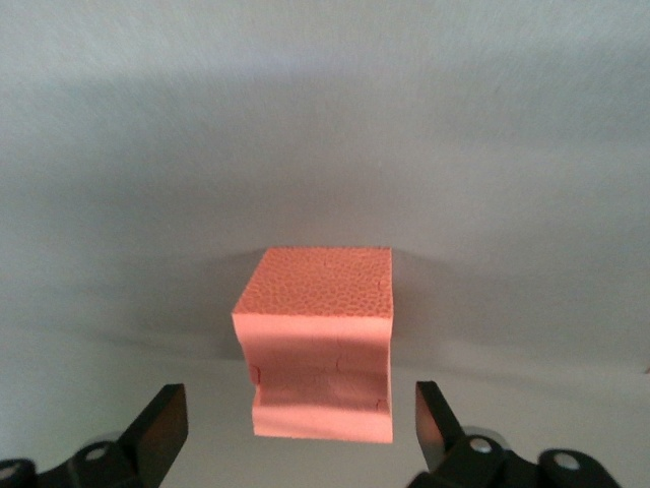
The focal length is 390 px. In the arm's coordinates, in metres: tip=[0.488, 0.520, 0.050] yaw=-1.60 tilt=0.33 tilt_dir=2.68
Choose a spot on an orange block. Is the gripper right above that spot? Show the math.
Orange block: pixel (312, 314)
Going straight down, the gripper lands at: (301, 388)
Offset right in the image: about 0.006 m
Offset up in the image: about 0.041 m
Image right, in the arm's axes = (cos(yaw), sin(yaw)) = (cos(-1.60), sin(-1.60)) = (-0.029, -1.000)
Image up, in the arm's axes = (-sin(yaw), cos(yaw)) = (1.000, -0.029)
Move = offset right * image right + offset up * image up = 0.006 * (-0.029, -1.000) + 0.041 * (1.000, -0.029) = (0.041, -0.007) m
Goal = tip + move = (0.488, 0.520) + (0.041, -0.007) = (0.529, 0.513) m
Distance to move = sqrt(0.041^2 + (-0.007)^2) = 0.042 m
Lined up (within 0.02 m)? 0.042 >= 0.02, so no
